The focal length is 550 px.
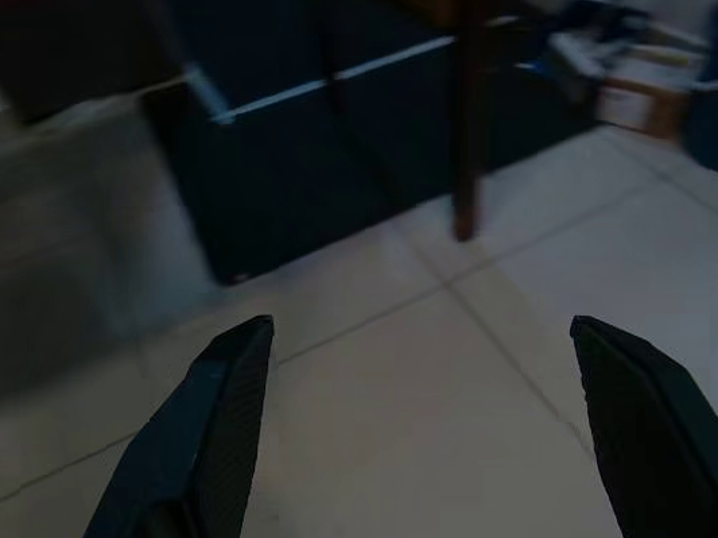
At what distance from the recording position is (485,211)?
1093mm

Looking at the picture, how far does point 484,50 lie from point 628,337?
0.774m

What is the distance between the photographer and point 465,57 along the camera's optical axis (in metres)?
0.790

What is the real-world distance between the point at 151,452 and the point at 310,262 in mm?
986

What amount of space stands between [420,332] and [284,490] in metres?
0.328

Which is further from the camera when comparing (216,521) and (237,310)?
(237,310)

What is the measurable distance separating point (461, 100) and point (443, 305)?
34.3 centimetres

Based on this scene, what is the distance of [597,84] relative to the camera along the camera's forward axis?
1.260 meters

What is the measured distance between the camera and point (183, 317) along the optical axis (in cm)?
99.6

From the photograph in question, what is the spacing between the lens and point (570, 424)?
0.798 metres

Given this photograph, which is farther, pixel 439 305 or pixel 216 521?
pixel 439 305

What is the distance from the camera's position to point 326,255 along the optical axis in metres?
1.059

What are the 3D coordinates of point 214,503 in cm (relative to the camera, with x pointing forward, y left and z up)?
(7.3, 1.9, -3.1)

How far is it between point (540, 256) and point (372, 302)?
321 mm

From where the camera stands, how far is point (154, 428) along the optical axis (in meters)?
0.075

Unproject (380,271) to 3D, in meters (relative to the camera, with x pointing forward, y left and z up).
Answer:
(1.019, -0.040, -0.005)

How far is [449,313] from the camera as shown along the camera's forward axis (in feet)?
3.087

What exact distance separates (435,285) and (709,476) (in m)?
0.920

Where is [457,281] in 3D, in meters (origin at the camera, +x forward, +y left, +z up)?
(0.985, -0.177, -0.022)

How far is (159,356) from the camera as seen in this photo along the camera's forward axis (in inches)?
37.26

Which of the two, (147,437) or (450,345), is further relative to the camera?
(450,345)
